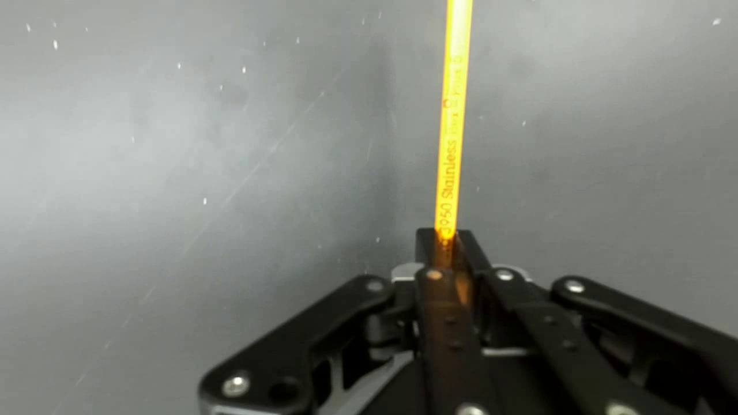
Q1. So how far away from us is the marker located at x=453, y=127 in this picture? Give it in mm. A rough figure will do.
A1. 143

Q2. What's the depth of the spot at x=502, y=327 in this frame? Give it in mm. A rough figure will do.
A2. 114

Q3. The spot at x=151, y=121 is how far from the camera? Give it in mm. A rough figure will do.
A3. 203

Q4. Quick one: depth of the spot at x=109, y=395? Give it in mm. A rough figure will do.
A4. 221

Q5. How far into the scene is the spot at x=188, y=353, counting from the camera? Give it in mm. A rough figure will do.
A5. 221

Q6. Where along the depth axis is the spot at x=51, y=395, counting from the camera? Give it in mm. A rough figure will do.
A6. 219

